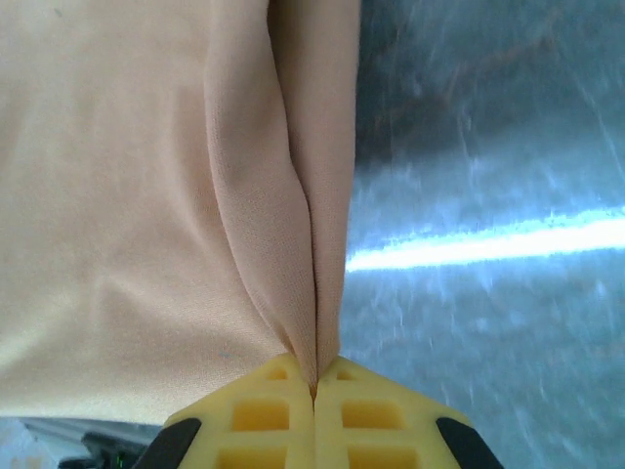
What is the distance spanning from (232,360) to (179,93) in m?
0.113

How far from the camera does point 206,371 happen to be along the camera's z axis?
0.162m

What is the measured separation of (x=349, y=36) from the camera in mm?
113

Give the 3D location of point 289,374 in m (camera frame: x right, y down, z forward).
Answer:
(-0.006, 0.030, 0.080)

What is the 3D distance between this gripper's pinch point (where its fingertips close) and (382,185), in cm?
7.8

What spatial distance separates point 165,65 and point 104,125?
0.052 metres

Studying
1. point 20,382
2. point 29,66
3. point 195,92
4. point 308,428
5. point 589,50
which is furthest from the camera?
point 20,382

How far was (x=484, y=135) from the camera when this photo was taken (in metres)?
0.121

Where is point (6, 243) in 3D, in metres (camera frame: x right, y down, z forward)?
(-0.186, 0.007, 0.226)

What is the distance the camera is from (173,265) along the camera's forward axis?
0.571ft

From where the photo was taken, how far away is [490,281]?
143mm

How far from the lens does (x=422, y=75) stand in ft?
0.398

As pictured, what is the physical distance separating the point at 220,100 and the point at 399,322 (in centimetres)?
12.0

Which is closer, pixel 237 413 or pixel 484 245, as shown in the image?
pixel 237 413

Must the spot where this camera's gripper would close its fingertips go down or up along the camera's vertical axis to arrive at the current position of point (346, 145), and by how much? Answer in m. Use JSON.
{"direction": "up", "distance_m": 0.060}

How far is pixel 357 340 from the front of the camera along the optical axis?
0.188 meters

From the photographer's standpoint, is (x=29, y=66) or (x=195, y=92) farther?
(x=29, y=66)

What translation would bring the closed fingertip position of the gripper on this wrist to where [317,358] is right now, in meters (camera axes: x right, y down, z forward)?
(0.000, -0.006, -0.006)

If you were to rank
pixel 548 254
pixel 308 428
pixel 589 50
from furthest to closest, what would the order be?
1. pixel 548 254
2. pixel 589 50
3. pixel 308 428

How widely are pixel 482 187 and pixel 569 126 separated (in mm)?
30

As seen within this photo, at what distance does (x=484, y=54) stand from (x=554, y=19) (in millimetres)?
18

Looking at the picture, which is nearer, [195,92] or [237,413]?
[237,413]

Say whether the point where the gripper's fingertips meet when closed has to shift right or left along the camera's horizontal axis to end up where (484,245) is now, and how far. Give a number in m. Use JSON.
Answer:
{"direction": "right", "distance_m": 0.061}

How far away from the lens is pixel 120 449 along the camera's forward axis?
1.359 feet

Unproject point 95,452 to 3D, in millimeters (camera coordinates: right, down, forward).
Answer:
(-256, 256, 438)

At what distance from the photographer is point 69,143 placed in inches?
7.85

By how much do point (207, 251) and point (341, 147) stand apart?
0.082 metres
